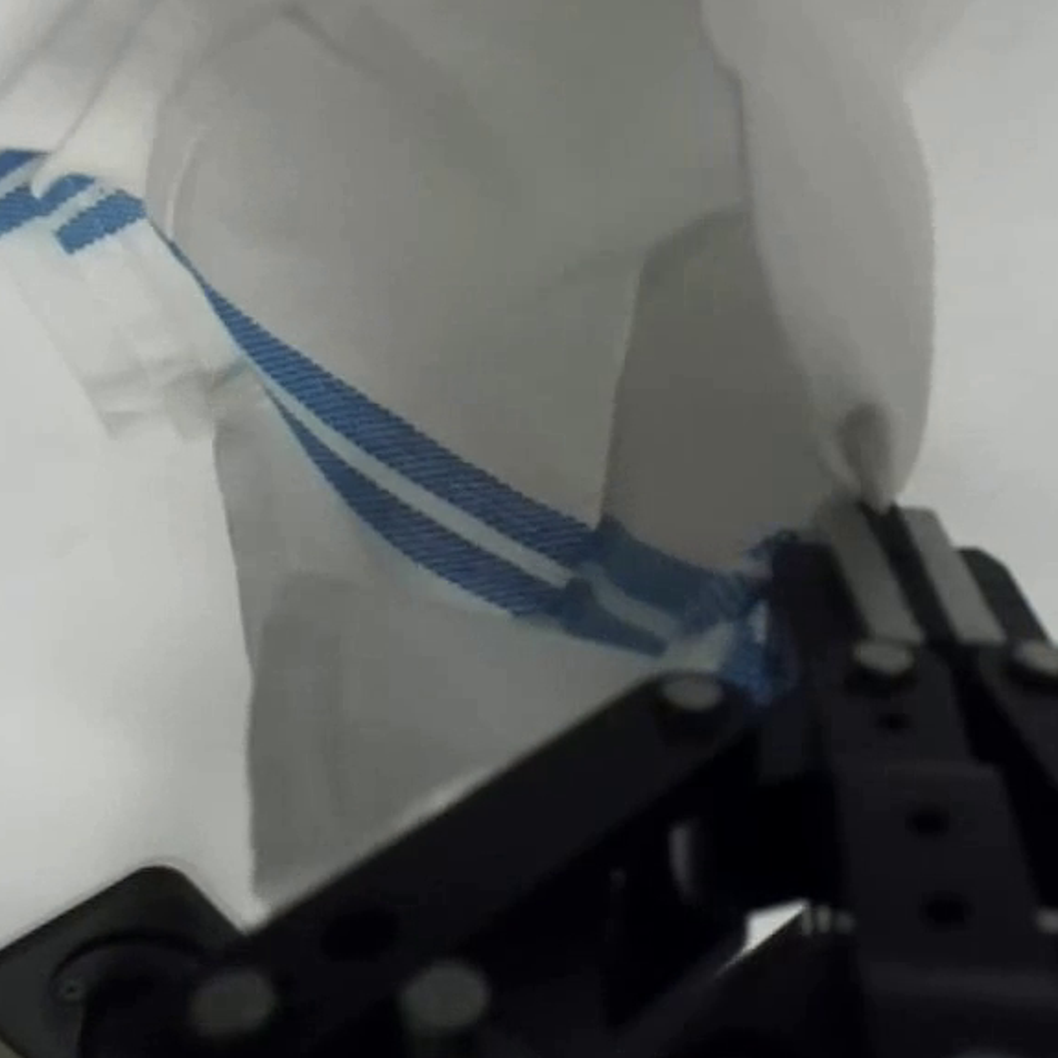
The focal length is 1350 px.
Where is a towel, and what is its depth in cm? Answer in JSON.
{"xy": [478, 190], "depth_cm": 34.1}
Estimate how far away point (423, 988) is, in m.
0.088
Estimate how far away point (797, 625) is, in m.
0.156
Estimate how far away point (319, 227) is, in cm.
35.1
